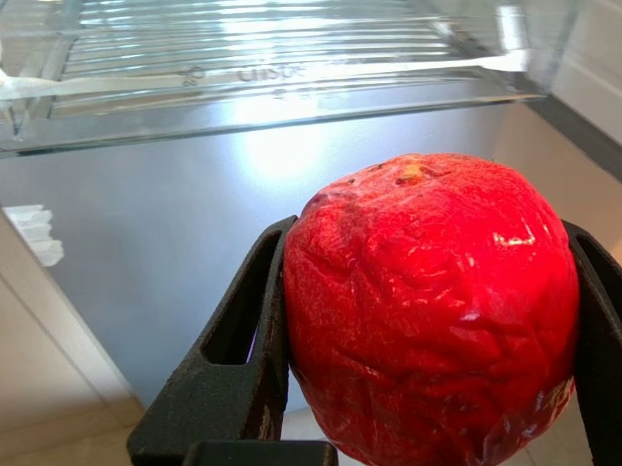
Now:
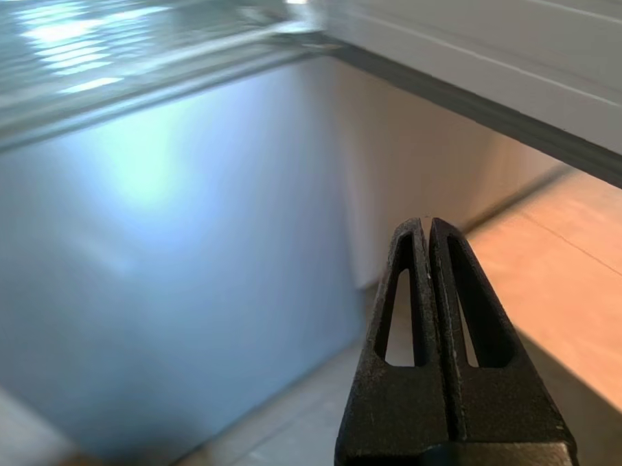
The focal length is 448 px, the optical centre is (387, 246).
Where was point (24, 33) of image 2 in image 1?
[215, 0]
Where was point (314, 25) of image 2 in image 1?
[519, 65]
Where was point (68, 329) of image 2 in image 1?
[163, 294]
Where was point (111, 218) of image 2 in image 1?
[236, 202]
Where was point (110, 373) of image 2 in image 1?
[188, 342]
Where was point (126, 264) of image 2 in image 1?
[235, 249]
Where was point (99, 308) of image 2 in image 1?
[197, 282]
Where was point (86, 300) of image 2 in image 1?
[188, 272]
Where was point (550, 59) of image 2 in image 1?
out of view
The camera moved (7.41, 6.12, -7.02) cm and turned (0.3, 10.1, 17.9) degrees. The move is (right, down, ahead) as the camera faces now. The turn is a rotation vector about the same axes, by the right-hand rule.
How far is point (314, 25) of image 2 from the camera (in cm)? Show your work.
Match in image 1: (519, 65)
Lens distortion: small
Without the rotation = (519, 65) rotated by (-0.3, -10.1, -17.9) degrees = (378, 53)
Parallax in x = 378 - 314 = 64 px
Pixels from centre = 378 - 387 = -9 px
Depth = (focal length × move right - pixels from centre × move ahead) / parallax = (448 × 7.41 - (-9) × (-7.02)) / 64 = (3319.68 - 63.18) / 64 = 3256.5 / 64 = 50.9 cm
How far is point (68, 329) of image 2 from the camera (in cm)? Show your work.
Match in image 1: (163, 294)
Lens distortion: small
Without the rotation = (163, 294) rotated by (-0.3, -10.1, -17.9) degrees = (85, 389)
Parallax in y = 389 - 329 = 60 px
Pixels from centre = 389 - 246 = 143 px
Depth = (focal length × move down - pixels from centre × move ahead) / parallax = (448 × 6.12 - 143 × (-7.02)) / 60 = (2741.76 - (-1003.86)) / 60 = 3745.62 / 60 = 62.4 cm
